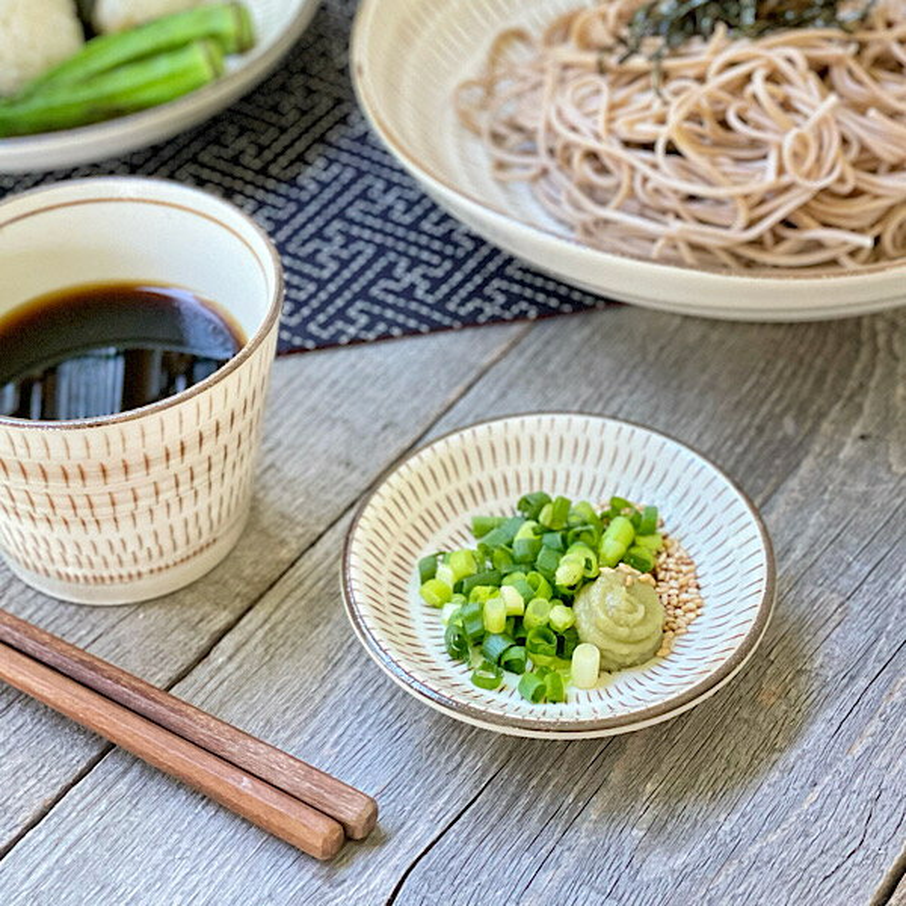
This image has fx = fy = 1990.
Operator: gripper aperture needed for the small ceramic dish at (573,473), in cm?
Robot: I'd estimate 10.4 cm.
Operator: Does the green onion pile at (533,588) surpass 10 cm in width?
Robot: no
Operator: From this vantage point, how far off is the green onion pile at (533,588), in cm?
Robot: The camera is 47.0 cm from the green onion pile at (533,588).
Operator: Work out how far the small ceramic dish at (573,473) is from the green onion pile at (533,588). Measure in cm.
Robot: Just about 5.2 cm.
